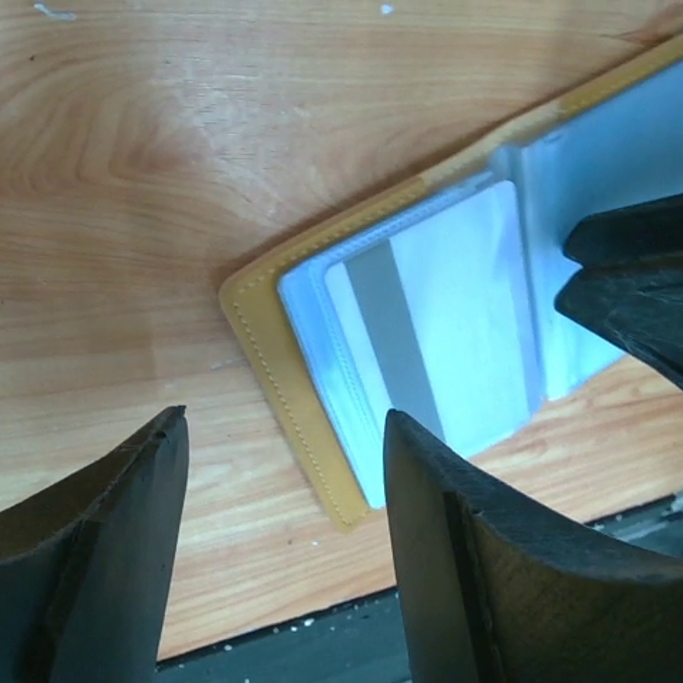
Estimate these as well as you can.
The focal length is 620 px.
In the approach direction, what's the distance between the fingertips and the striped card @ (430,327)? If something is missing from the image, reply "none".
Still 32 mm.
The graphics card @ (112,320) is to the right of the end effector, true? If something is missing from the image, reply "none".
none
